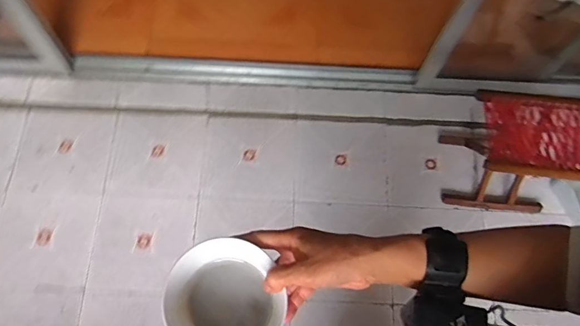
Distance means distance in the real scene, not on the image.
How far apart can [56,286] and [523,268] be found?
1.27m

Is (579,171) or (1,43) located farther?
(1,43)

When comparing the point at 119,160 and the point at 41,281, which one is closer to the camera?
the point at 41,281

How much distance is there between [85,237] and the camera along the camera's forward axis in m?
1.34

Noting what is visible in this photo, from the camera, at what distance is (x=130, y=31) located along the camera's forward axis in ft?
5.32

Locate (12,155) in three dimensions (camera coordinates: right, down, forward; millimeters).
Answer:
(-885, -24, 1396)

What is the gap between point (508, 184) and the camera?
4.763 feet

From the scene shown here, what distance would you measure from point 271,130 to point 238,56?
0.30m

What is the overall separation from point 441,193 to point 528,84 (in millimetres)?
504

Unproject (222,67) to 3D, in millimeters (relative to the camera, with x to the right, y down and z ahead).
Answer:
(-233, -331, 1534)

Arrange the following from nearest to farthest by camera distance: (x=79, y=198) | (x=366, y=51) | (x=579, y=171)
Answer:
(x=579, y=171) → (x=79, y=198) → (x=366, y=51)

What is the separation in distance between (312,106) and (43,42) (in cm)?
85.8

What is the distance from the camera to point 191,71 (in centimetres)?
151.3

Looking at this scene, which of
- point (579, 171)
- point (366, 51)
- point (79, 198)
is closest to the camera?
point (579, 171)

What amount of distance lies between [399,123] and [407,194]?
24.2cm

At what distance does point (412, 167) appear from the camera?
146.0 centimetres

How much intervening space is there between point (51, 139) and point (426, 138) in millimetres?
1219

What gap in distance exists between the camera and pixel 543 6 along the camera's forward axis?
5.466 ft

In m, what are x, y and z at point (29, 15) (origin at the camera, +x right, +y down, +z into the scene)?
(-0.737, -0.418, 1.247)

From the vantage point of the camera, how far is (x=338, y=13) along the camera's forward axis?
1598 mm

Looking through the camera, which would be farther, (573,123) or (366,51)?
(366,51)

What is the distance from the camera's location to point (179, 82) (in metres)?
1.50

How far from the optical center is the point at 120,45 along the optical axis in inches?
62.67
